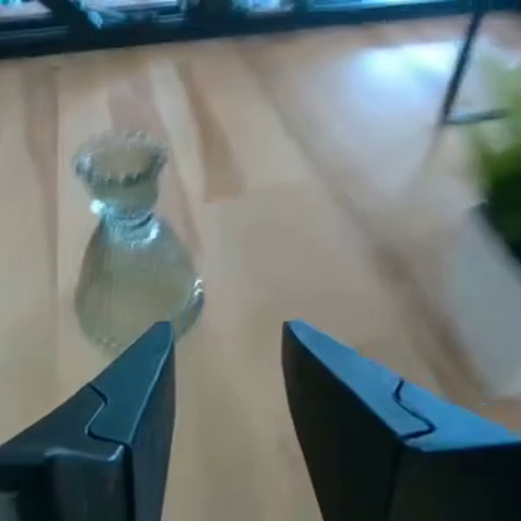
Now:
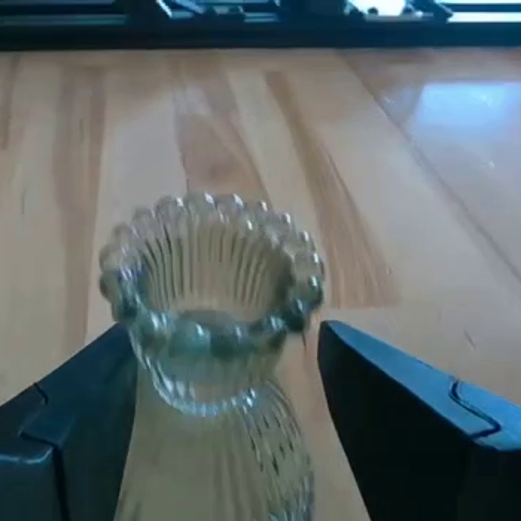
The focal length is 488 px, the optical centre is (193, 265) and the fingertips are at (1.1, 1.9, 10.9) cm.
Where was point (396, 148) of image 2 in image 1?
[264, 107]
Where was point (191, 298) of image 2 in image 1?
[113, 168]
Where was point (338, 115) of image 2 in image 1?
[226, 88]
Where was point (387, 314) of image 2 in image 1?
[236, 202]
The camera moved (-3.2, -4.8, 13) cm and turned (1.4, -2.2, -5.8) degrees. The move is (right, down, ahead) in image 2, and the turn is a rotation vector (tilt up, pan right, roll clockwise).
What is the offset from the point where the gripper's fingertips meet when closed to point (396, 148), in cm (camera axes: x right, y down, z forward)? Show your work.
In image 1: (264, 107)
Lens distortion: small
With the camera's turn undone = (264, 107) rotated by (-1.4, 2.2, 5.8) degrees = (298, 128)
Parallax in x = 298 - 396 = -98 px
Pixels from centre = 298 - 193 = 105 px
Depth = (focal length * move right - pixels from centre * move ahead) / parallax = (488 * (-3.2) - 105 * 13) / (-98) = (-1561.6 - 1365) / (-98) = -2926.6 / (-98) = 29.9 cm
Right of the camera = (x - centre x) * depth / focal length = (396 - 193) * 29.9 / 488 = 12.4 cm
Down from the camera = (y - centre y) * depth / focal length = (148 - 265) * 29.9 / 488 = -7.2 cm
From the fingertips = (right, down, depth) - fingertips = (12.4, -7.2, 29.9) - (1.1, 1.9, 10.9) = (11.3, -9.1, 19.0) cm
Is that point where the fingertips would close? no
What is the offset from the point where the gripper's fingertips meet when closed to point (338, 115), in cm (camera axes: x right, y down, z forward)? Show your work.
In image 1: (226, 88)
Lens distortion: small
With the camera's turn undone = (226, 88) rotated by (-1.4, 2.2, 5.8) degrees = (262, 106)
Parallax in x = 262 - 338 = -76 px
Pixels from centre = 262 - 193 = 69 px
Depth = (focal length * move right - pixels from centre * move ahead) / parallax = (488 * (-3.2) - 69 * 13) / (-76) = (-1561.6 - 897) / (-76) = -2458.6 / (-76) = 32.4 cm
Right of the camera = (x - centre x) * depth / focal length = (338 - 193) * 32.4 / 488 = 9.6 cm
Down from the camera = (y - centre y) * depth / focal length = (115 - 265) * 32.4 / 488 = -10.0 cm
From the fingertips = (right, down, depth) - fingertips = (9.6, -10.0, 32.4) - (1.1, 1.9, 10.9) = (8.5, -11.9, 21.5) cm
Is that point where the fingertips would close? no
